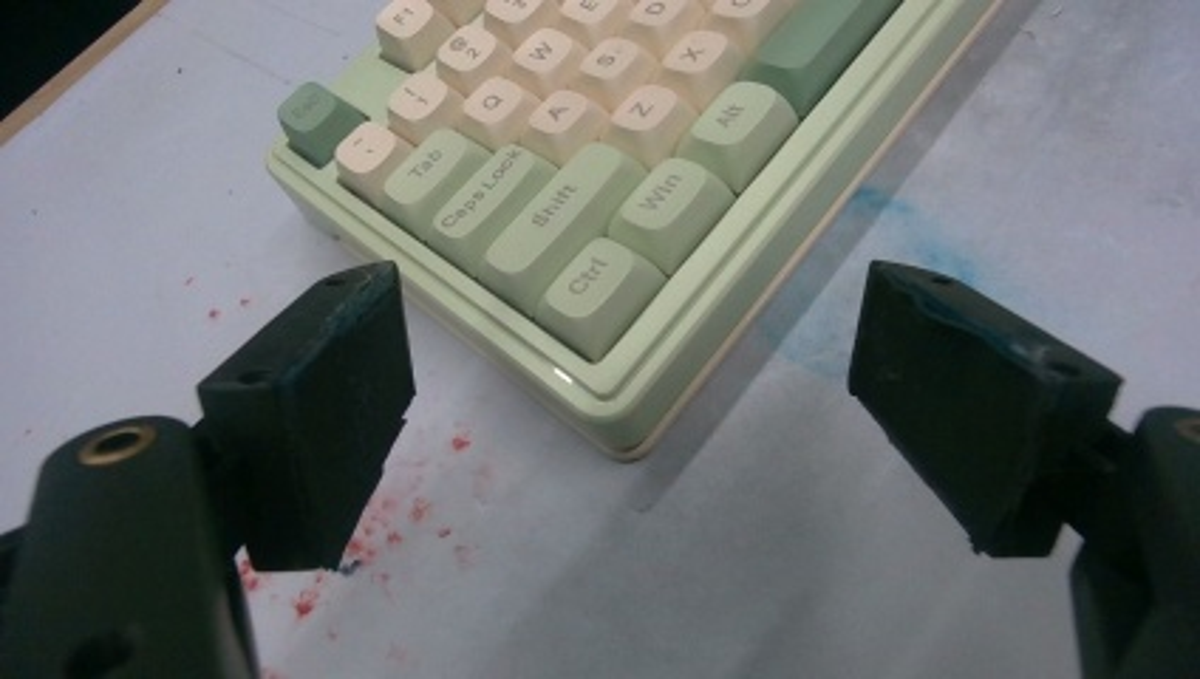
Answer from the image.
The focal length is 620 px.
The Ctrl key at (607, 287) measures 0.02 meters across.
